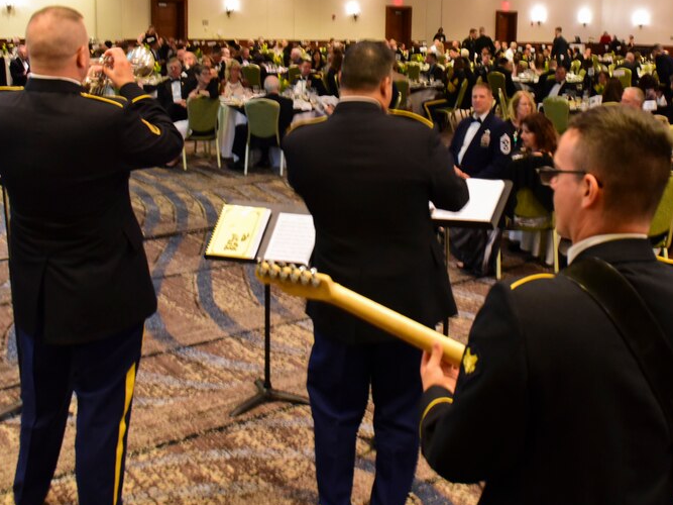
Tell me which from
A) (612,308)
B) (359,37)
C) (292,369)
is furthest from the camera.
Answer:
(359,37)

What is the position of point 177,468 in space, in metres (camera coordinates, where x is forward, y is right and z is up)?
(3.15, -0.58, -0.78)

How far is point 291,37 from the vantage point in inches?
925

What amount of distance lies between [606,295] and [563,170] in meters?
0.21

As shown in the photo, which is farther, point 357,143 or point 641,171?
point 357,143

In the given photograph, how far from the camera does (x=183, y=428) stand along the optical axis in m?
3.42

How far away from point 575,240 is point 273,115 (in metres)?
7.54

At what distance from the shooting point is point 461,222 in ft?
10.4

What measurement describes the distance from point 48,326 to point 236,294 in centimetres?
266

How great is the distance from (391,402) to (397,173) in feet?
2.24

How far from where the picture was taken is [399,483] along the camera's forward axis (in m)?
2.58

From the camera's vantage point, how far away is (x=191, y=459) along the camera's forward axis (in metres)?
3.21

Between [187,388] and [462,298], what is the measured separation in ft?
6.24

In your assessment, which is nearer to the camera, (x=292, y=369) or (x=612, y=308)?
(x=612, y=308)

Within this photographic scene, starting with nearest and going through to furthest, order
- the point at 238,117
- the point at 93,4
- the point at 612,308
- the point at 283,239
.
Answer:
1. the point at 612,308
2. the point at 283,239
3. the point at 238,117
4. the point at 93,4

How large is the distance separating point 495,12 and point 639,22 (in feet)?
19.9

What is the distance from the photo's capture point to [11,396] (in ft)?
12.1

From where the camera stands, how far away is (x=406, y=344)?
2455 mm

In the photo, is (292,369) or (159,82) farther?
(159,82)

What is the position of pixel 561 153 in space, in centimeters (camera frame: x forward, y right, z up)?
(128, 33, 15)

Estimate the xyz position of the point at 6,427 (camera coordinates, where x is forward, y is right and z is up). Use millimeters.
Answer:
(3428, -1290, -685)

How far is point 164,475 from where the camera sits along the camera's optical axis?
3.11 meters

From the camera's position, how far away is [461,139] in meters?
5.56
